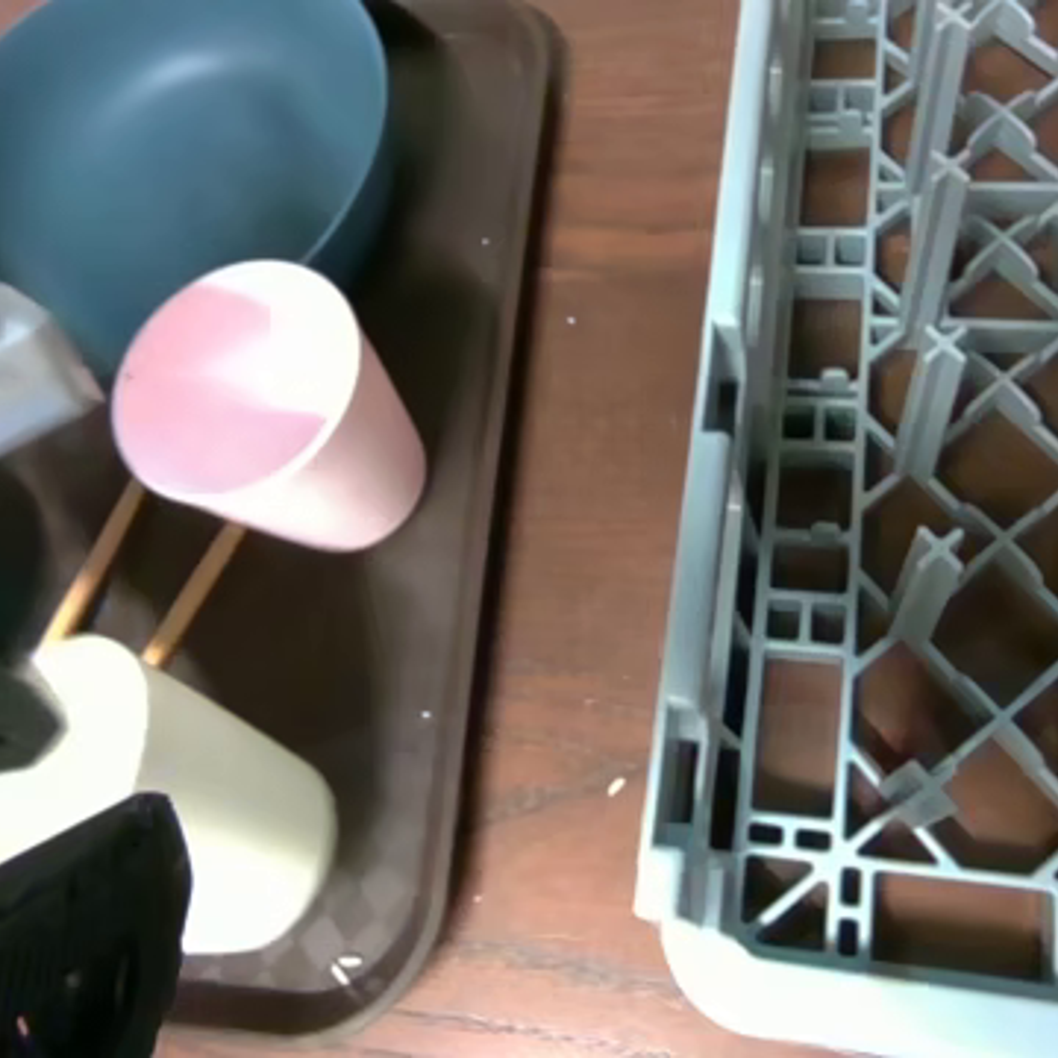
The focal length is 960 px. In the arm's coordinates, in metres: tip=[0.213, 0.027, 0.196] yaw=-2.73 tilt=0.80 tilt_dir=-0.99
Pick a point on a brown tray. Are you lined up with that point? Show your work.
Brown tray: pixel (330, 648)
Going straight down, the gripper lands at: (754, 883)
Gap right in the image ≈ -0.145 m
Gap up in the image ≈ 0.074 m
Image right, in the arm's axes = (cos(yaw), sin(yaw)) = (cos(-2.73), sin(-2.73)) = (-0.916, -0.400)
Image up, in the arm's axes = (-sin(yaw), cos(yaw)) = (0.400, -0.916)
Move = gap right * image right + gap up * image up = -0.145 * (-0.916, -0.400) + 0.074 * (0.400, -0.916) = (0.162, -0.010) m
Target = tip + move = (0.213, 0.027) + (0.162, -0.010) = (0.375, 0.017) m
Length of the move = sqrt(0.162^2 + (-0.010)^2) = 0.162 m
Lined up (within 0.02 m)? 0.162 >= 0.02, so no
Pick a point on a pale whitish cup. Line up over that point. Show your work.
Pale whitish cup: pixel (265, 427)
Going straight down, the gripper lands at: (754, 883)
Gap right in the image ≈ -0.151 m
Gap up in the image ≈ 0.136 m
Image right, in the arm's axes = (cos(yaw), sin(yaw)) = (cos(-2.73), sin(-2.73)) = (-0.916, -0.400)
Image up, in the arm's axes = (-sin(yaw), cos(yaw)) = (0.400, -0.916)
Move = gap right * image right + gap up * image up = -0.151 * (-0.916, -0.400) + 0.136 * (0.400, -0.916) = (0.193, -0.064) m
Target = tip + move = (0.213, 0.027) + (0.193, -0.064) = (0.406, -0.037) m
Length of the move = sqrt(0.193^2 + (-0.064)^2) = 0.203 m
Lined up already (within 0.02 m)? 0.203 >= 0.02, so no
